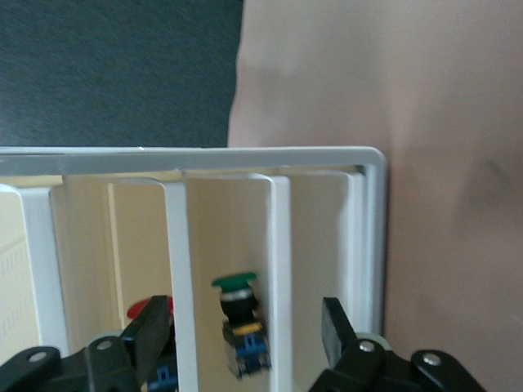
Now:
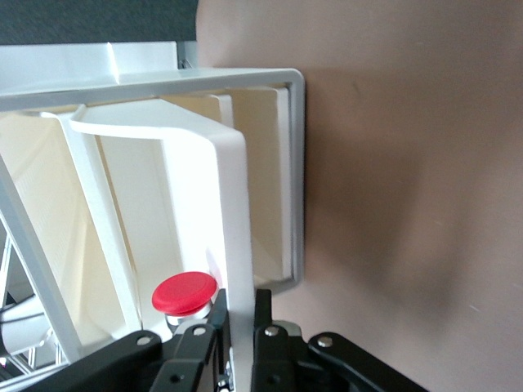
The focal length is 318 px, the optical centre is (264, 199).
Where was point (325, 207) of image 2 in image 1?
hidden
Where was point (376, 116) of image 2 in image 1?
out of view
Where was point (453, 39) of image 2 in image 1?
out of view
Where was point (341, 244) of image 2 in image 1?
out of view
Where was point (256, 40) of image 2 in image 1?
[306, 125]
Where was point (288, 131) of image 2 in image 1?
[360, 232]
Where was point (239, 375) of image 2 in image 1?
out of view
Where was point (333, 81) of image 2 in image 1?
[441, 161]
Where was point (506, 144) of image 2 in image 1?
out of view
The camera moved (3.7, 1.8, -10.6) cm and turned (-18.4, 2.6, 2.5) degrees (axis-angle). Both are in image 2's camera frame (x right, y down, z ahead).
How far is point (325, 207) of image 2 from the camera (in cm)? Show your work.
Same point in image 1: hidden, so can't triangulate
Depth ≈ 34.9 cm
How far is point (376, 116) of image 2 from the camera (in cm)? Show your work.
Same point in image 1: out of view, so can't triangulate
Depth ≈ 25.2 cm
